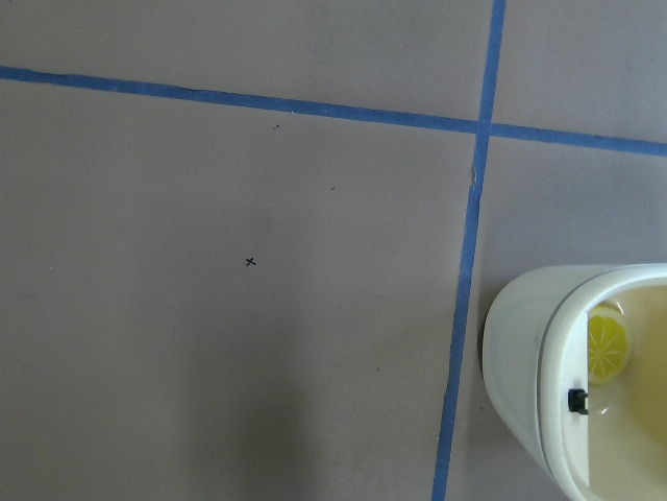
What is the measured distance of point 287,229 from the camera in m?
0.375

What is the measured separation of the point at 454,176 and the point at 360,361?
161 millimetres

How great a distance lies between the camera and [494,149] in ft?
1.228

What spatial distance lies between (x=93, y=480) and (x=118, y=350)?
104mm

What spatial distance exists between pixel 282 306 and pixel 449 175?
165 mm

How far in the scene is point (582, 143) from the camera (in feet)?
1.226

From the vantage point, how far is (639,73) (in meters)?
0.374

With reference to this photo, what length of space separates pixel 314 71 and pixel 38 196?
237 mm

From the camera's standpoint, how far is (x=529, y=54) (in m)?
0.375

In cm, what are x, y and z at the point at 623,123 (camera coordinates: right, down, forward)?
(22.5, -9.7, 37.4)

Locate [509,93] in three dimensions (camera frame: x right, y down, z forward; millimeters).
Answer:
(135, -121, 375)

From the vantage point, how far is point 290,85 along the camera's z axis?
1.233ft

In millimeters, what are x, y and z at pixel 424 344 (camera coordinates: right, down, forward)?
(70, 74, 374)

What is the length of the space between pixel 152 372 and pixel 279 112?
0.739 feet

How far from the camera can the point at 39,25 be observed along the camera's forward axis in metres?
0.378

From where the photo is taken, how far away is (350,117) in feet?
1.232

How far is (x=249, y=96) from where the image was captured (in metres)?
0.376

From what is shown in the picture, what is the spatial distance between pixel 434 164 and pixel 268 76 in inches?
5.75
